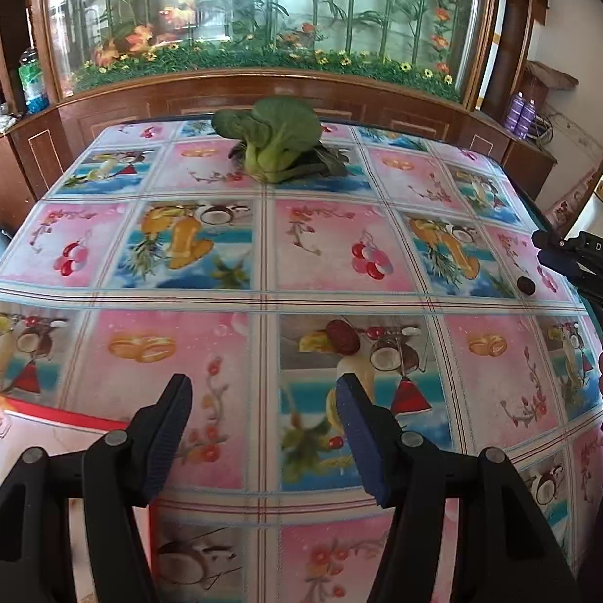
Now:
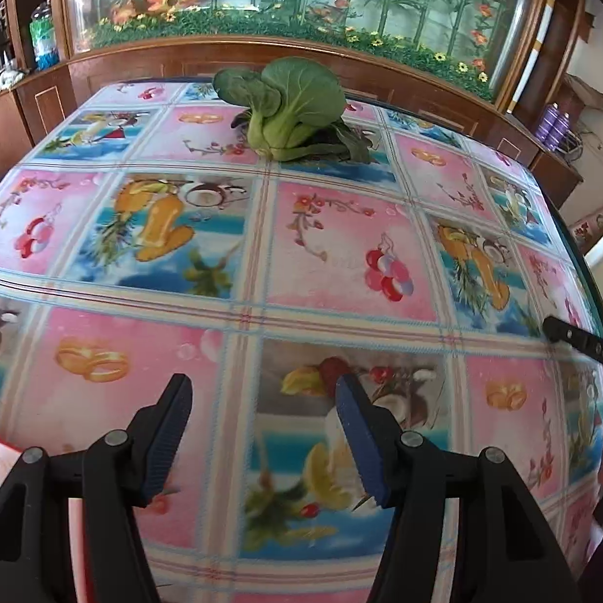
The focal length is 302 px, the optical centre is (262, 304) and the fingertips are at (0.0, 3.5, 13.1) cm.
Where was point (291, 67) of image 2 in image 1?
[275, 104]
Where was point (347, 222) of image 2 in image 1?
[334, 225]
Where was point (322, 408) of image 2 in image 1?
[332, 361]
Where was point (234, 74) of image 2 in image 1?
[228, 114]
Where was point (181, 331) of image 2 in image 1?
[215, 315]
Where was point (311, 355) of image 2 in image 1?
[318, 323]
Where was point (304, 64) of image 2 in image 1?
[285, 100]
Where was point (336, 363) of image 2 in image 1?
[338, 325]
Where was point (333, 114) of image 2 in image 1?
[312, 139]
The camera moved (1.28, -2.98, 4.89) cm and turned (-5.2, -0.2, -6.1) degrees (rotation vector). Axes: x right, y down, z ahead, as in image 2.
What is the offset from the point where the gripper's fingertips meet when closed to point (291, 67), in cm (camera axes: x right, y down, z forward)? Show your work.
Same point in image 1: (275, 104)
Lens distortion: large, but it mostly cancels out here
With the camera's turn undone = (275, 104) rotated by (5.2, 0.2, 6.1) degrees = (301, 65)
Shift in x = 301 − 291 = 10 px
Pixels from centre = 301 − 262 = 39 px
Depth = (focal length × move right − pixels from centre × move ahead) ÷ shift = (302 × 1.28 − 39 × 4.89) ÷ 10 = (386.56 − 190.71) ÷ 10 = 195.85 ÷ 10 = 19.6 cm
Right of the camera ≈ 2.5 cm
Down from the camera ≈ -20.0 cm
From the fingertips = (right, down, depth) − fingertips = (2.5, -20.0, 19.6) − (0.0, 3.5, 13.1) = (2.5, -23.5, 6.5) cm
Between the fingers? no
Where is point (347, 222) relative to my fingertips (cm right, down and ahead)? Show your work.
Same point in image 1: (334, 225)
Lens distortion: small
With the camera's turn undone = (334, 225) rotated by (5.2, 0.2, 6.1) degrees = (347, 203)
Shift in y = 203 − 222 = -19 px
Pixels from centre = 203 − 304 = -101 px
Depth = (focal length × move down − pixels from centre × move ahead) ÷ shift = (302 × (-2.98) − (-101) × 4.89) ÷ (-19) = (-899.96 − (-493.89)) ÷ (-19) = -406.07 ÷ (-19) = 21.4 cm
Right of the camera ≈ 6.4 cm
Down from the camera ≈ -6.1 cm
From the fingertips = (right, down, depth) − fingertips = (6.4, -6.1, 21.4) − (0.0, 3.5, 13.1) = (6.4, -9.6, 8.3) cm
Between the fingers? no
